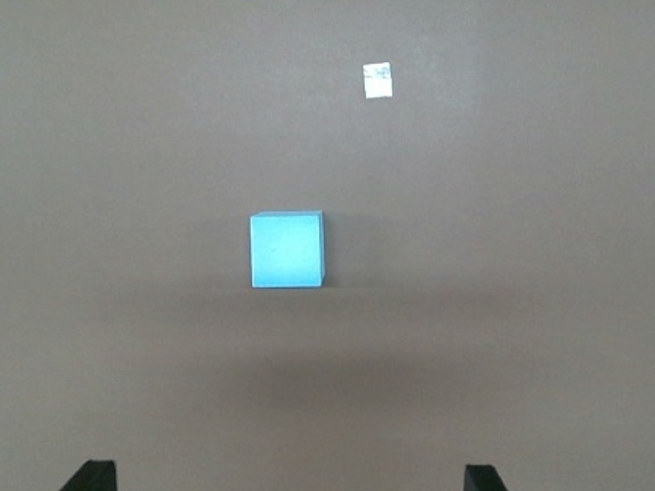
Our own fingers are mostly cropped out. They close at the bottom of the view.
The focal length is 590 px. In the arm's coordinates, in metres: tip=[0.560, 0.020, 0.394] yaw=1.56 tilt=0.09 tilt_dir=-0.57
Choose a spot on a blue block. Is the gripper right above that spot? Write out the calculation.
Blue block: pixel (286, 237)
Spot straight below the gripper: (340, 248)
Offset right in the image ≈ -0.043 m
Offset up in the image ≈ 0.020 m
Image right, in the arm's axes = (cos(yaw), sin(yaw)) = (cos(1.56), sin(1.56)) = (0.011, 1.000)
Image up, in the arm's axes = (-sin(yaw), cos(yaw)) = (-1.000, 0.011)
Move = offset right * image right + offset up * image up = -0.043 * (0.011, 1.000) + 0.020 * (-1.000, 0.011) = (-0.020, -0.043) m
Goal = tip + move = (0.560, 0.020) + (-0.020, -0.043) = (0.540, -0.023) m
Length of the move = sqrt((-0.020)^2 + (-0.043)^2) = 0.047 m
Lined up (within 0.02 m)? 0.047 >= 0.02, so no
